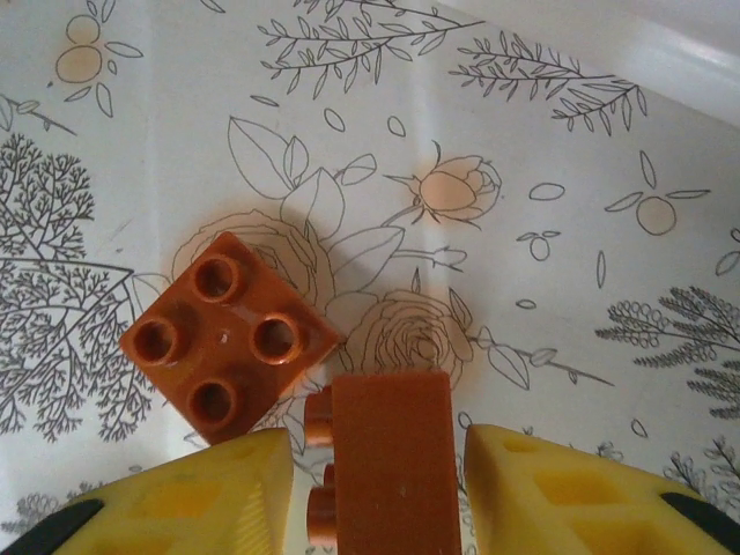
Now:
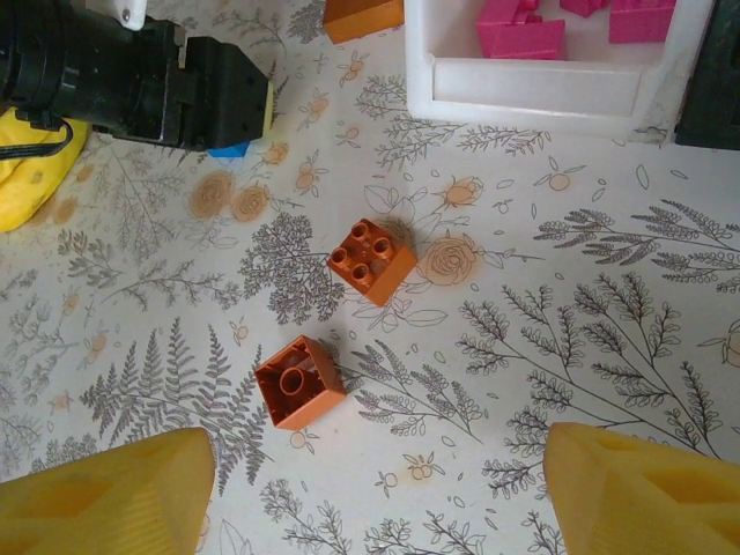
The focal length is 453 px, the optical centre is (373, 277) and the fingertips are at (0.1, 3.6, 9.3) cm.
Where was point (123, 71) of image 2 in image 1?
out of view
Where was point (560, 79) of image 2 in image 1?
out of view
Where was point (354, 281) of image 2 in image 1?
[194, 423]
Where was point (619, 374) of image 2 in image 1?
out of view
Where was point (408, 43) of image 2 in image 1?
out of view
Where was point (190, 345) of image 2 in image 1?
out of view
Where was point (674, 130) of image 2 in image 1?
out of view
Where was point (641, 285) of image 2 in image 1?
out of view
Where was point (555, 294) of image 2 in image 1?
[628, 466]
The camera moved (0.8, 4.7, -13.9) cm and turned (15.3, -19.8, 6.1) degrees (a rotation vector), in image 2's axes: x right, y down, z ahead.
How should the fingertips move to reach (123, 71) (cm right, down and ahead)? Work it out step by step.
In image 1: out of view, so can't triangulate
Estimated depth: about 23.2 cm
Right of the camera: about -13.0 cm
Down from the camera: about -10.7 cm
Offset = (right, down, depth) - fingertips = (-13.0, -10.7, 23.2) - (0.1, 3.6, 9.3) = (-13.1, -14.3, 13.9) cm
Between the fingers? no
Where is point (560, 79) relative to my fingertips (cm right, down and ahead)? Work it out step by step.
In image 1: out of view, so can't triangulate
Estimated depth: about 18.9 cm
Right of the camera: about 7.9 cm
Down from the camera: about -8.4 cm
Offset = (right, down, depth) - fingertips = (7.9, -8.4, 18.9) - (0.1, 3.6, 9.3) = (7.8, -12.0, 9.6) cm
Between the fingers? no
